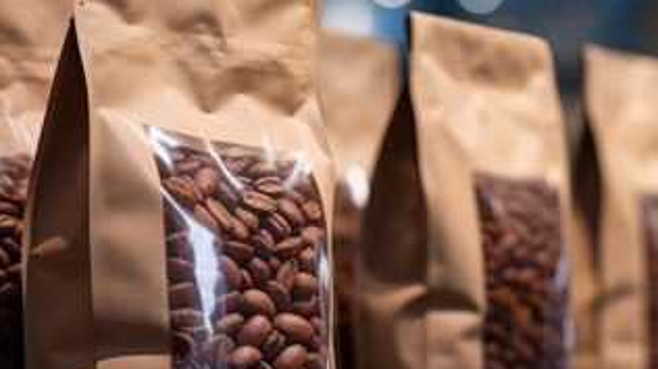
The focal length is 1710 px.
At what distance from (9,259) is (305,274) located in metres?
0.15

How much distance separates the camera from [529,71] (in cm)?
123

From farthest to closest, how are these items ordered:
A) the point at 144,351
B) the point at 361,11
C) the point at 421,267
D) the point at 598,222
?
the point at 361,11
the point at 598,222
the point at 421,267
the point at 144,351

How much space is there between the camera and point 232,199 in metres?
0.85

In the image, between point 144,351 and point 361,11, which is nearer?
point 144,351

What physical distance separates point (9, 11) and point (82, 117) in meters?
0.12

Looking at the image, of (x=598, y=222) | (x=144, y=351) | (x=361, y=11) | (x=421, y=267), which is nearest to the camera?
(x=144, y=351)

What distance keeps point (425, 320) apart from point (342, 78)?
0.80 ft

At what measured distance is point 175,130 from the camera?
84 cm

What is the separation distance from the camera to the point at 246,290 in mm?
841

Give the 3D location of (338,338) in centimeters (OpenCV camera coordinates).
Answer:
(1, 10, 110)

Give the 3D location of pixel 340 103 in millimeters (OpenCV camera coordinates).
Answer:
(8, -58, 1230)

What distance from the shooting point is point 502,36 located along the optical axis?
3.91ft

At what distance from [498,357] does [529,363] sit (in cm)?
3

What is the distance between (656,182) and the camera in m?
1.43

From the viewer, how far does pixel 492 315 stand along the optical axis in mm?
1118

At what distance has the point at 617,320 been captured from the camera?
1336 mm

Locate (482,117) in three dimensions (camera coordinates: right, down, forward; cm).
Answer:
(10, -4, 115)

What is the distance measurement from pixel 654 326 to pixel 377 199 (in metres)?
0.40

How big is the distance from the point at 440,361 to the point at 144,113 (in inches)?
12.6

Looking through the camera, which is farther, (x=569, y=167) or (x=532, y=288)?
(x=569, y=167)

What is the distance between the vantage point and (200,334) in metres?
0.81

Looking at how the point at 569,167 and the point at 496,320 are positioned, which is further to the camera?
the point at 569,167
